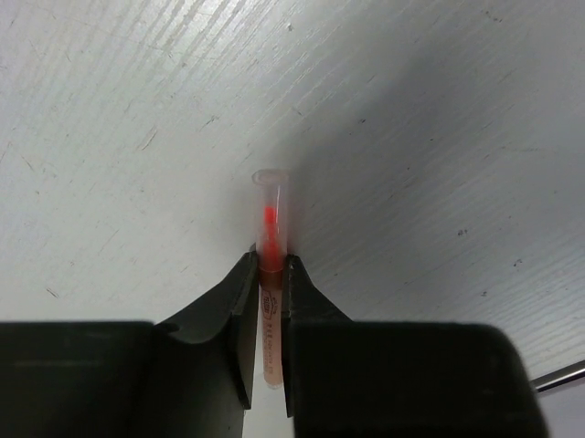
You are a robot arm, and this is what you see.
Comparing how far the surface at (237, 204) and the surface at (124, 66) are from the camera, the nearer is the surface at (124, 66).
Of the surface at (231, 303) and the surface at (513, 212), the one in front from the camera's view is the surface at (231, 303).
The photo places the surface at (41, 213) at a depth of 14.9 centimetres.
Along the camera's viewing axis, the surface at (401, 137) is 11.9 centimetres out.
